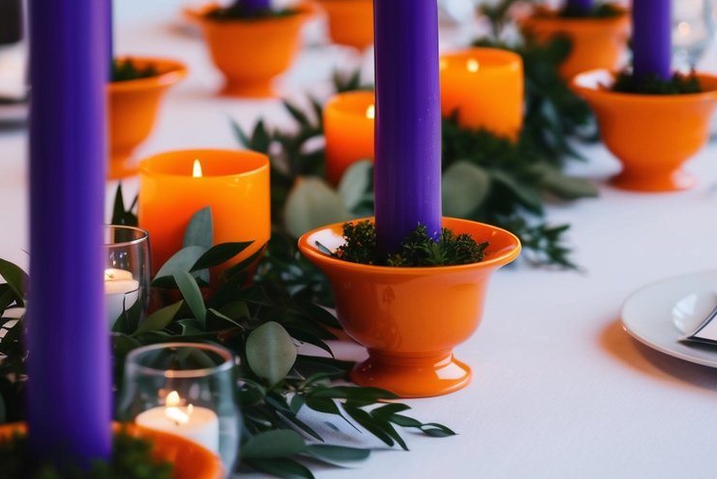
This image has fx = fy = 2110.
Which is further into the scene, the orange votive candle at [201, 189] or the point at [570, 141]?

The point at [570, 141].

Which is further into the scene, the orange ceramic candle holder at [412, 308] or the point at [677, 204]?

The point at [677, 204].

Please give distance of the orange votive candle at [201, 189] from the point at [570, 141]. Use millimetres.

About 517 mm apart.

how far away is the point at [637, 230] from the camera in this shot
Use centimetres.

The camera is 134.6 cm from the point at [637, 230].

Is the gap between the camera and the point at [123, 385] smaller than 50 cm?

no

